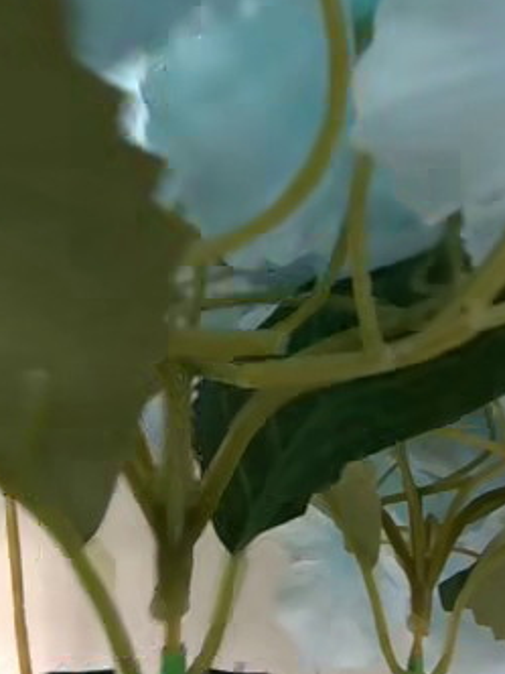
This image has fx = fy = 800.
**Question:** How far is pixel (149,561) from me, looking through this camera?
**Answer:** 10 inches

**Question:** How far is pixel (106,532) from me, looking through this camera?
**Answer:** 10 inches

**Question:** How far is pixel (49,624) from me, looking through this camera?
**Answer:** 10 inches

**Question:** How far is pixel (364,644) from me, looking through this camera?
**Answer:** 10 inches

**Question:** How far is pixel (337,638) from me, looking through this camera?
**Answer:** 10 inches

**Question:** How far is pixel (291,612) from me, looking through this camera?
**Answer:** 10 inches

